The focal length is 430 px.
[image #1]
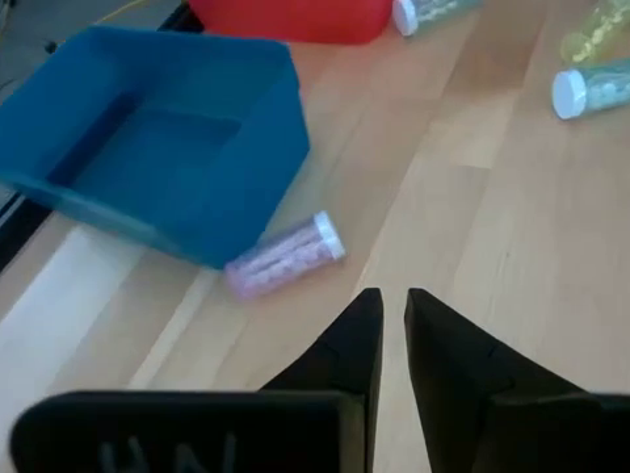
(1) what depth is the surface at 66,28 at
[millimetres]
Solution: roughly 2657 millimeters
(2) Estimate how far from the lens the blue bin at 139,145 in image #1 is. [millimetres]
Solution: roughly 334 millimeters
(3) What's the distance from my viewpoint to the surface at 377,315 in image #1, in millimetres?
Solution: roughly 89 millimeters
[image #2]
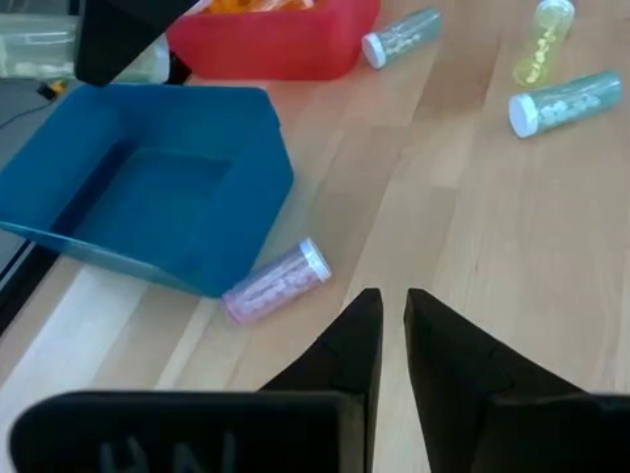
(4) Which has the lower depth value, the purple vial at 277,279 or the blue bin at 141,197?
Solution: the purple vial
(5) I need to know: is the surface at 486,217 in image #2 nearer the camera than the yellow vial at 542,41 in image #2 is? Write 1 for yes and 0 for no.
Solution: 1
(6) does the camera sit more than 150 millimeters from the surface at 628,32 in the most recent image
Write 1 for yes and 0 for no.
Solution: 1
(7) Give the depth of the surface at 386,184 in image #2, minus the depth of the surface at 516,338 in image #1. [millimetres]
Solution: 98 millimeters
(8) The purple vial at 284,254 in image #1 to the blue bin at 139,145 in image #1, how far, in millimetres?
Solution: roughly 179 millimeters
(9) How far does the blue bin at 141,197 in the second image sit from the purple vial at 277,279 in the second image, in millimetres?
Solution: roughly 167 millimeters
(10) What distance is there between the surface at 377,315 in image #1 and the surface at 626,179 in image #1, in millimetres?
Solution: roughly 201 millimeters
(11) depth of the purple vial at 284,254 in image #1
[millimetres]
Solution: roughly 224 millimeters
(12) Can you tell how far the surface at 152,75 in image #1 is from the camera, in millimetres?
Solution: roughly 325 millimeters
